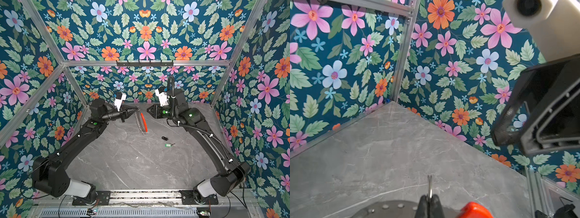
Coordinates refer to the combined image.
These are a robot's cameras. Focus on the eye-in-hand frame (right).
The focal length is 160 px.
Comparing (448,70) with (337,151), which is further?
(448,70)

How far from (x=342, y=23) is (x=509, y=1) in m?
0.475

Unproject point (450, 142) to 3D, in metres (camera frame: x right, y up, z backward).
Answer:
(0.069, -0.141, -0.726)

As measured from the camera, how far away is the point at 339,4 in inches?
16.89

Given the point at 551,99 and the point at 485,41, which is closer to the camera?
the point at 551,99

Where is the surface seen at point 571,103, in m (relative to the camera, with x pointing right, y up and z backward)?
(0.112, 0.004, -0.137)

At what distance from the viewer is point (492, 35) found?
0.639 metres

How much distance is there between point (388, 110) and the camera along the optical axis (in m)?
0.754

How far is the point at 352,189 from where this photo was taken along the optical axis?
42.3 cm

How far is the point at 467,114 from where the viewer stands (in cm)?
78.8

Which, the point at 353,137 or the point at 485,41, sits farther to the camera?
the point at 485,41

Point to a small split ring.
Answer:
(429, 187)

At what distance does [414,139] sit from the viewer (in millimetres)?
660

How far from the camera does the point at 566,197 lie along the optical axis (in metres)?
0.687

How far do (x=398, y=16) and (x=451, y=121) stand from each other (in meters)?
0.506

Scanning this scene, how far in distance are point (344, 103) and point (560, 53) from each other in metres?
0.624

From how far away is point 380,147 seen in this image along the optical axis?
22.36 inches

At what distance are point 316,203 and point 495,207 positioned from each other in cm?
51.0
